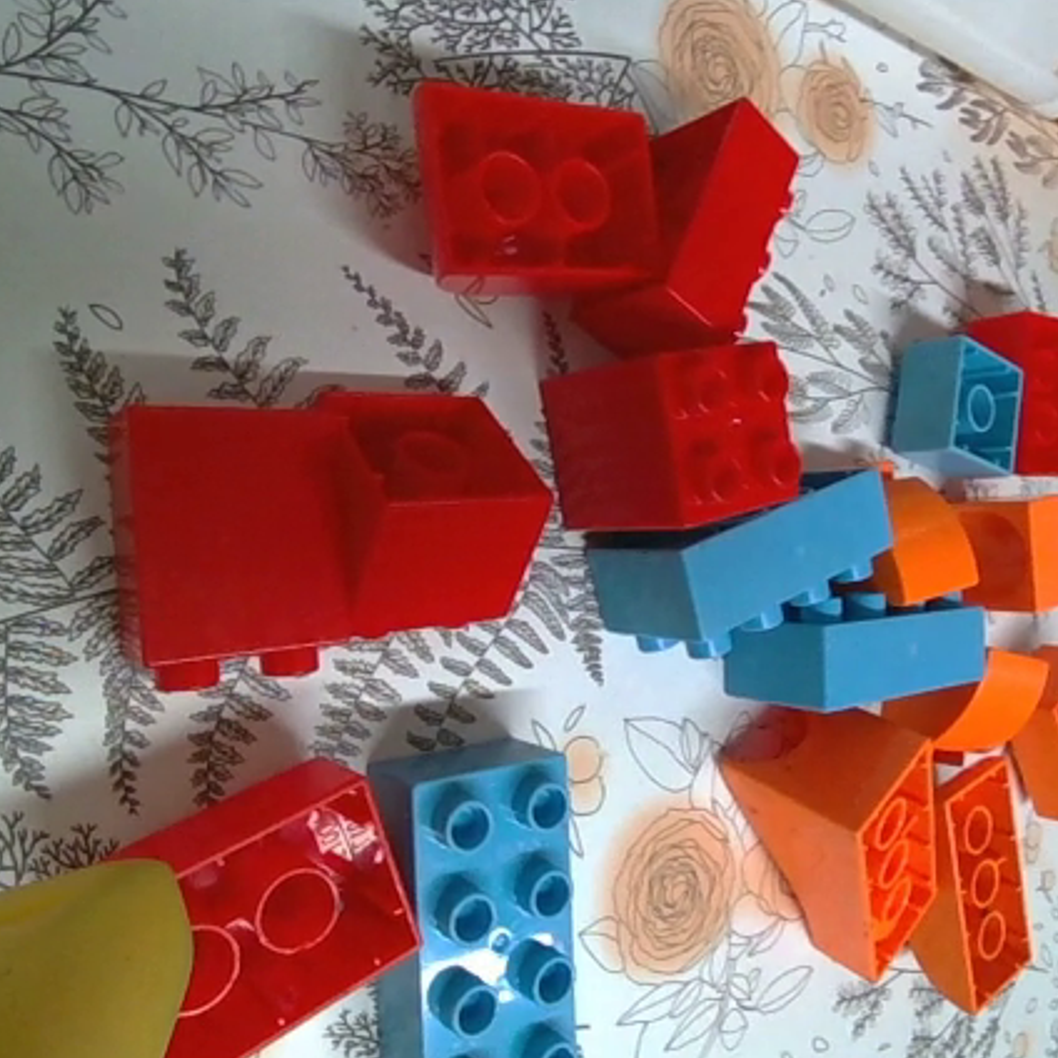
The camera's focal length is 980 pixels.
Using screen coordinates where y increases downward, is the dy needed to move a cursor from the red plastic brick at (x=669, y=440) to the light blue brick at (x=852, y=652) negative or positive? positive
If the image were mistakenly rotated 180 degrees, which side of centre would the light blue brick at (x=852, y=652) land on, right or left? left
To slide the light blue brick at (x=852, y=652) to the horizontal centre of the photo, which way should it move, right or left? left
